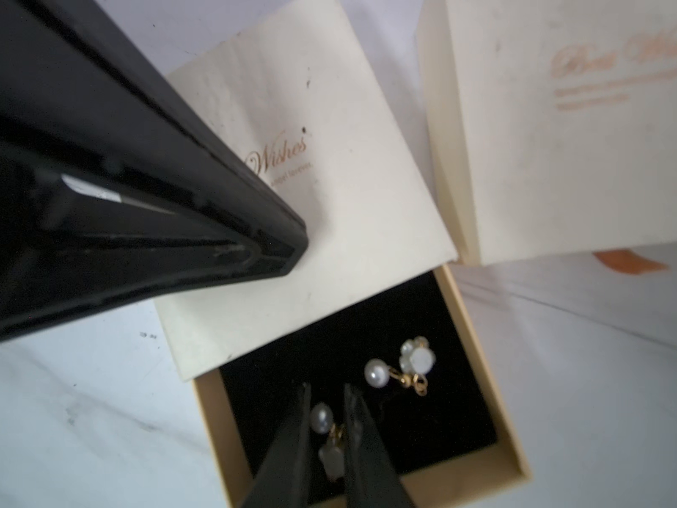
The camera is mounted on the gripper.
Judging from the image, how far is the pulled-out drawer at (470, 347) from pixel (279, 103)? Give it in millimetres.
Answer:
93 mm
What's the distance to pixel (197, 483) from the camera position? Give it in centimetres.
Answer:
12.5 cm
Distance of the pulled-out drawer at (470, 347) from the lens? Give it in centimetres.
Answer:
9.0 cm
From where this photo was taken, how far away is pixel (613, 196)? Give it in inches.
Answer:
3.2 in
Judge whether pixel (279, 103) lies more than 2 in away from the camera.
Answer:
yes
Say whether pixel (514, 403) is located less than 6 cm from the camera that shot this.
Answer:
no
